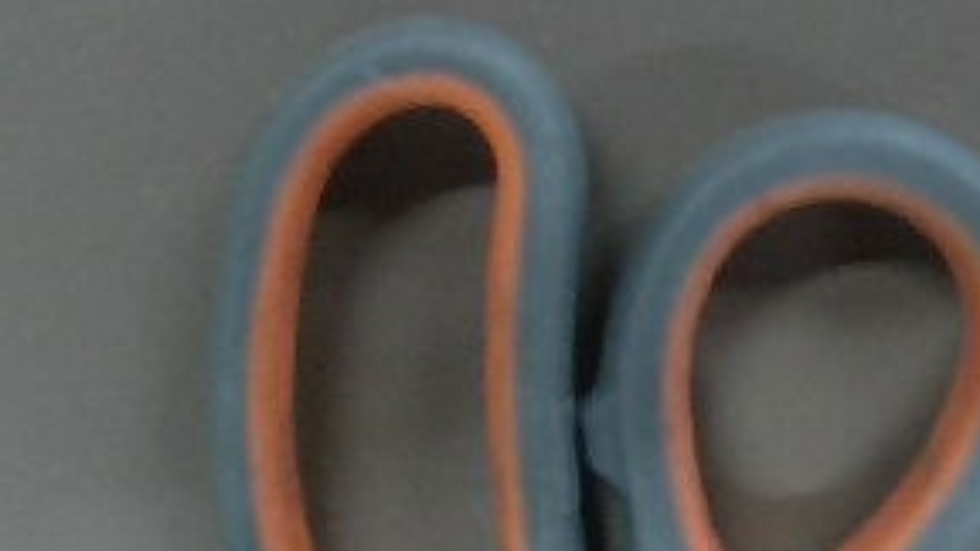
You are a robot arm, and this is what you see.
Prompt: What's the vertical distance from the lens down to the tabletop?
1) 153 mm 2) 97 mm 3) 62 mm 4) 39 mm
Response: 1

